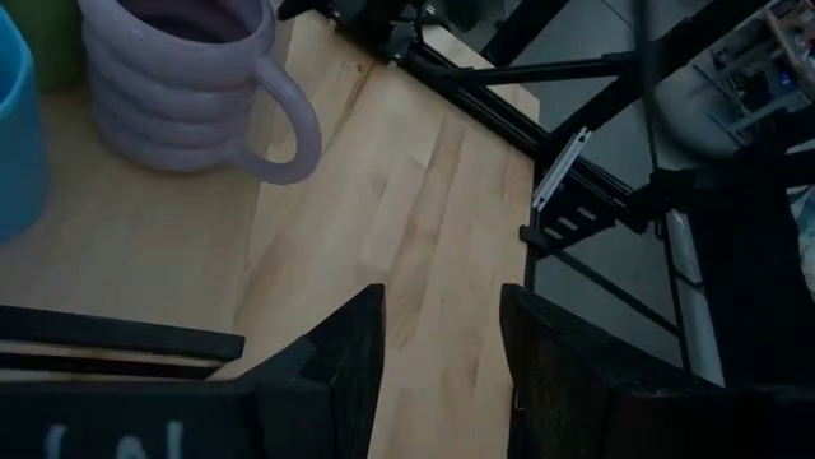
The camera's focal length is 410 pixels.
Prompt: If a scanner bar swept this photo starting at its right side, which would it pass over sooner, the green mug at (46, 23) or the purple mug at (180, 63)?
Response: The purple mug.

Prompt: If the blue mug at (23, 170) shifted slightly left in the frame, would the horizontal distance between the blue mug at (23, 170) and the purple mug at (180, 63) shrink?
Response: No.

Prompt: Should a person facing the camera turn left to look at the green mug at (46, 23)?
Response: No.

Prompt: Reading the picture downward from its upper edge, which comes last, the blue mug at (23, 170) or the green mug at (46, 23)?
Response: The blue mug.

